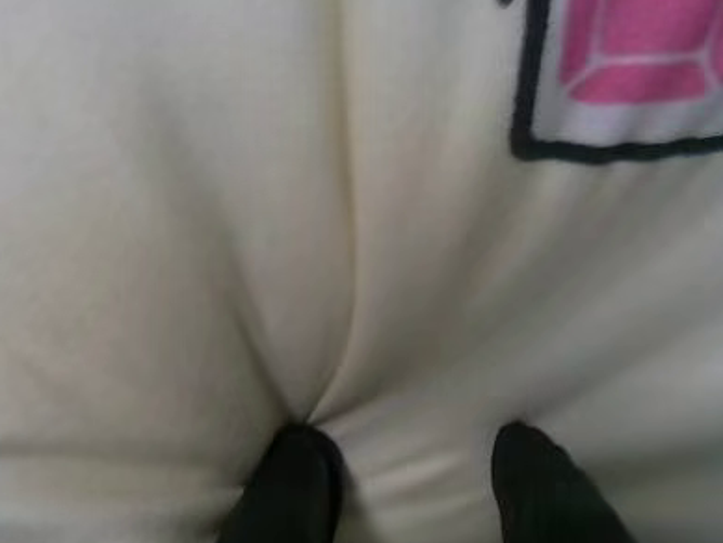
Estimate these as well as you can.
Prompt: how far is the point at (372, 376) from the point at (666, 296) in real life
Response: About 36 millimetres.

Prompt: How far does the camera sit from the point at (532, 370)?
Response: 97 millimetres.

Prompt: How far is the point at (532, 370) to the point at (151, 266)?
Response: Roughly 49 millimetres.

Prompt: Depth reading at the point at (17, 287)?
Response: Looks like 79 millimetres.

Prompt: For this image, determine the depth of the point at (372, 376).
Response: I'd estimate 95 millimetres.

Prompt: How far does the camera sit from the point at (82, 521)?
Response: Estimated at 84 millimetres.

